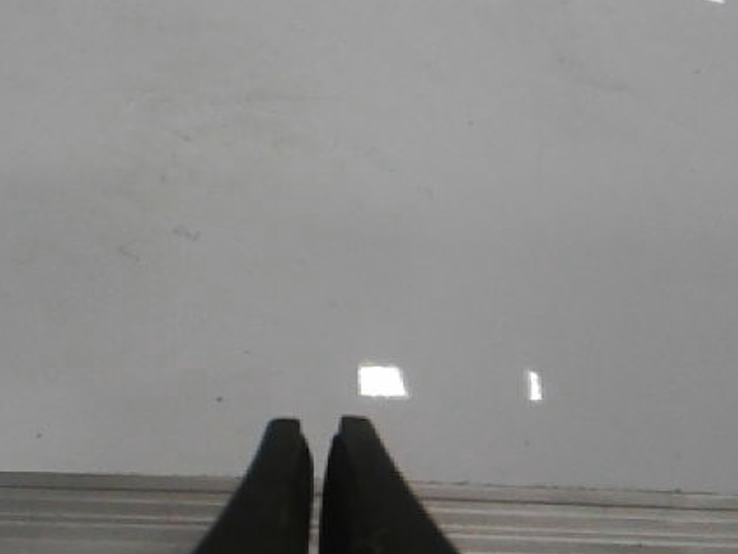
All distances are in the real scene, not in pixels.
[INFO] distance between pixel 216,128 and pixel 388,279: 1.9 inches
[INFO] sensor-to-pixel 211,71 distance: 7.2 inches
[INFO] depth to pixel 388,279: 7.3 inches
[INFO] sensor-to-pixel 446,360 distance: 7.3 inches
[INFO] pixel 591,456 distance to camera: 7.4 inches
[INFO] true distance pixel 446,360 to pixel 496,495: 1.2 inches
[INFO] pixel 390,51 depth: 7.2 inches
